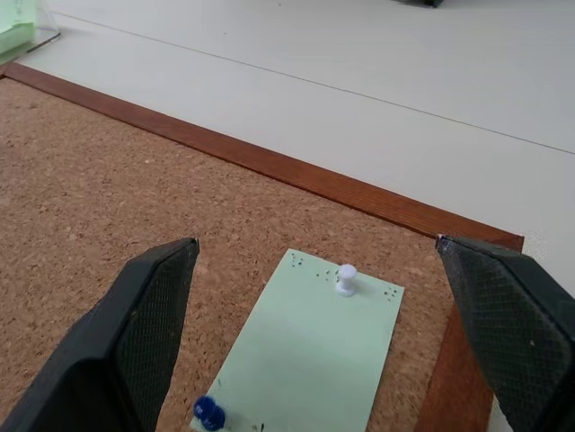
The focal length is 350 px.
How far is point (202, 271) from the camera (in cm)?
14.6
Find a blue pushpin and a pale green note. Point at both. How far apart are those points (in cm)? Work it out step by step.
Blue pushpin: at (207, 411), depth ≈ 10.3 cm
Pale green note: at (302, 368), depth ≈ 11.9 cm
Offset across the image ≈ 2.9 cm
Depth offset = 11.9 - 10.3 = 1.6 cm
Distance = √(offset across the image² + depth offset²) = √(2.9² + 1.6²) = 3.3 cm
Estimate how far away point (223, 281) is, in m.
0.14
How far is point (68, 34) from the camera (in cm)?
37.2
